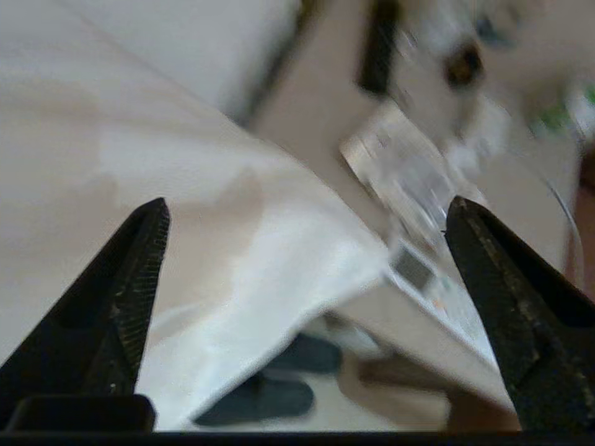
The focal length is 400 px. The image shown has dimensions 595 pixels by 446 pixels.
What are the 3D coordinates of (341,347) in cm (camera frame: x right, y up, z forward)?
(10.6, -30.0, 96.6)

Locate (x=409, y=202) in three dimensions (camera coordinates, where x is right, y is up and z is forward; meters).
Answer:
(0.134, 0.024, 0.486)

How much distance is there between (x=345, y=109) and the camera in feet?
1.709

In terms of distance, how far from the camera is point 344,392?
3.109 feet

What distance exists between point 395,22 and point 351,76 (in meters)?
0.130

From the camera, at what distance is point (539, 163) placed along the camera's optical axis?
61.7cm

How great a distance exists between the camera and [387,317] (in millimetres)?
436

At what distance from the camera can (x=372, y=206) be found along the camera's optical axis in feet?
1.564

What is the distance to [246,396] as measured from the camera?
0.828 metres

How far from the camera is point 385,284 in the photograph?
44.5 cm

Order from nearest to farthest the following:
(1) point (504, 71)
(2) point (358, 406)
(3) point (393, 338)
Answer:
(3) point (393, 338)
(1) point (504, 71)
(2) point (358, 406)

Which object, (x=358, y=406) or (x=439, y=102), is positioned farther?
(x=358, y=406)

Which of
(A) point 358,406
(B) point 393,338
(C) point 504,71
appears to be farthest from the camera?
(A) point 358,406

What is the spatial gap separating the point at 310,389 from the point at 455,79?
0.698m

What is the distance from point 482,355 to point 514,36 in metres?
0.455

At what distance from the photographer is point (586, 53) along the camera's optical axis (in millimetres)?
573

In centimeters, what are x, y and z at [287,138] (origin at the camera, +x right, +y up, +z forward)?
(-1.2, 10.0, 47.1)

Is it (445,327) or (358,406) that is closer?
(445,327)

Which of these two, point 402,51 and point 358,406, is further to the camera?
point 358,406

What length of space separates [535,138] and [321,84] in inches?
14.15

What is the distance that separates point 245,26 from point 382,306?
340 millimetres

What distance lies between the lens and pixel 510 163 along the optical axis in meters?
0.591
